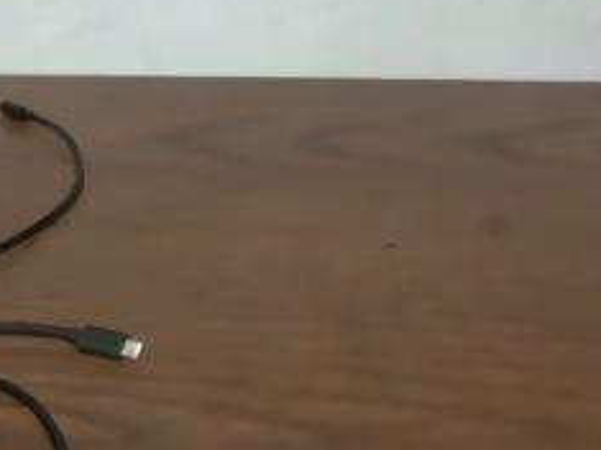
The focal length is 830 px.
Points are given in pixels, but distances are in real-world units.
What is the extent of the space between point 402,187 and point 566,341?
0.471 ft

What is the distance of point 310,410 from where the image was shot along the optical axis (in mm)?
333

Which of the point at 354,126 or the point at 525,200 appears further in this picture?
the point at 354,126

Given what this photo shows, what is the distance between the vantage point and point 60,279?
39.5cm

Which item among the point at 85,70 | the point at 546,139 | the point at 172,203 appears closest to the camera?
the point at 172,203

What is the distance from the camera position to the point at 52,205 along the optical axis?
1.478ft

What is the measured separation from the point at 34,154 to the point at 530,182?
0.981ft

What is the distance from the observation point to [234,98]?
57.9 cm

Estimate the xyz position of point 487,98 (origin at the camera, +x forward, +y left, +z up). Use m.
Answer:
(0.602, -0.133, 0.091)

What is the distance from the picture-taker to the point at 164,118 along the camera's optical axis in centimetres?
55.0

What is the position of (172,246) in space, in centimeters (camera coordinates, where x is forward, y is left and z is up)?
(42.5, 6.6, -1.1)

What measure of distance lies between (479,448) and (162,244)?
0.623 feet

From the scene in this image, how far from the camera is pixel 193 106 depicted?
56.8 centimetres

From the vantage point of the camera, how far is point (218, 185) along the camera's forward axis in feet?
1.569

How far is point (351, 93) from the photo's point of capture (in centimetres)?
59.6

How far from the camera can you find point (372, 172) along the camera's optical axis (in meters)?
0.502

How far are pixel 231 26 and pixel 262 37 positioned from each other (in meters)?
0.023

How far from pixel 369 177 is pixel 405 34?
0.516 ft

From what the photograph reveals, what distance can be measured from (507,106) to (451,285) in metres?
0.225

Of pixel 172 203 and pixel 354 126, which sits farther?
pixel 354 126

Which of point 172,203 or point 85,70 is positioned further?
point 85,70

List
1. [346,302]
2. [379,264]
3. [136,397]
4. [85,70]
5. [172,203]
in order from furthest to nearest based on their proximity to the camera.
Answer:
[85,70]
[172,203]
[379,264]
[346,302]
[136,397]

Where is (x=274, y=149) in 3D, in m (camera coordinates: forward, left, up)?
(0.518, 0.017, 0.047)
